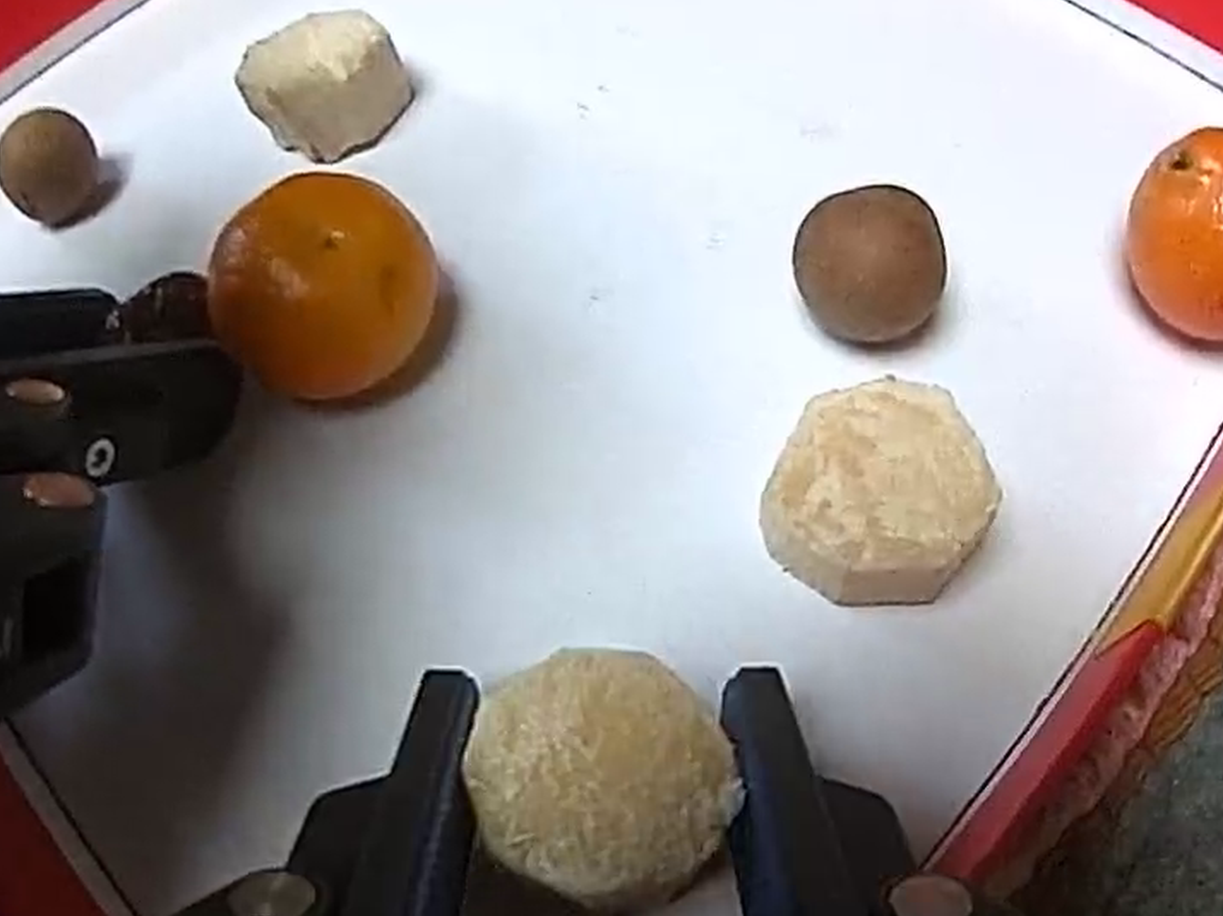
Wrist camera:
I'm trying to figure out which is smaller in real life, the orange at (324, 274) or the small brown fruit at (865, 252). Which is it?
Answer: small brown fruit
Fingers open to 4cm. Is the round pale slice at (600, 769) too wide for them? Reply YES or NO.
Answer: NO
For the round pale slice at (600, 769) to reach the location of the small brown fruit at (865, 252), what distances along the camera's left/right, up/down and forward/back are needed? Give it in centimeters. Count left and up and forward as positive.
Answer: (-3.7, +5.7, +4.3)
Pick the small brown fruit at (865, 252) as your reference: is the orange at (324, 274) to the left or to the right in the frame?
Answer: left
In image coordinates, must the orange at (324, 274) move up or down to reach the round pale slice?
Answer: down
